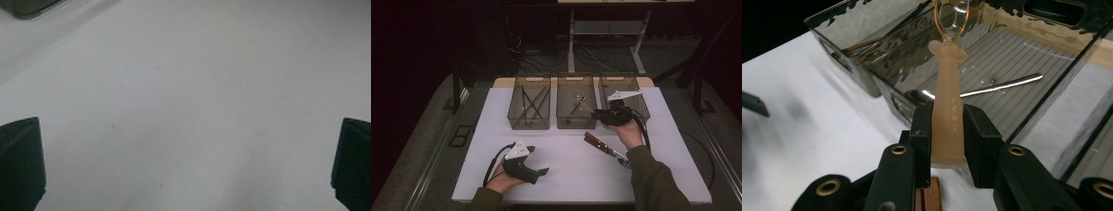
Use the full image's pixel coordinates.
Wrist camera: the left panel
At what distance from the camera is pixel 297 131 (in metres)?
0.175

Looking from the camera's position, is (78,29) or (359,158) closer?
(359,158)

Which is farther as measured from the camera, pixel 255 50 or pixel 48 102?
pixel 255 50

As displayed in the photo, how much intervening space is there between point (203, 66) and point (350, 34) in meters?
0.131

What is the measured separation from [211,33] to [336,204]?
0.133 meters

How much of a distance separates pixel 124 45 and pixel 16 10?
0.250 feet

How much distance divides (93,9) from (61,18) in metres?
0.025

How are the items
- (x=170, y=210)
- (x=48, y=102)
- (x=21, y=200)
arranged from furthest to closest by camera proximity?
1. (x=48, y=102)
2. (x=170, y=210)
3. (x=21, y=200)

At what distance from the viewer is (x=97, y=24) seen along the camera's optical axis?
20.7 cm

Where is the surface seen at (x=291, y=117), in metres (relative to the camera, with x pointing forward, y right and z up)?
(0.181, 0.061, -0.007)

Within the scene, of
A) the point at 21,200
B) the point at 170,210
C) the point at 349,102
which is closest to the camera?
the point at 21,200

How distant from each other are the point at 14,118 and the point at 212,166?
103 millimetres

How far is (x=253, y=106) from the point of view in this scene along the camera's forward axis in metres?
0.182

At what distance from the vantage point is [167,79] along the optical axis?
185mm

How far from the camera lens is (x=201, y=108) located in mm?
174

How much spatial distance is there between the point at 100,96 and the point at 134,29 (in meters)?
0.066

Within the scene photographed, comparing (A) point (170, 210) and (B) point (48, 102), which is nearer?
(A) point (170, 210)

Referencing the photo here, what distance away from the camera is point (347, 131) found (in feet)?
0.271

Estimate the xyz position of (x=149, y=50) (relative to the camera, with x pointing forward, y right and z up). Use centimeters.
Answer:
(19.9, -2.4, 3.6)

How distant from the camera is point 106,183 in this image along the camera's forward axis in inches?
5.35

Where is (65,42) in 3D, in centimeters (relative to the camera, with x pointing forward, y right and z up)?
(19.1, -7.8, 4.0)

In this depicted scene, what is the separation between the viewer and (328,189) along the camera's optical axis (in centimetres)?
15.5

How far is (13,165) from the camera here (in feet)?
0.219
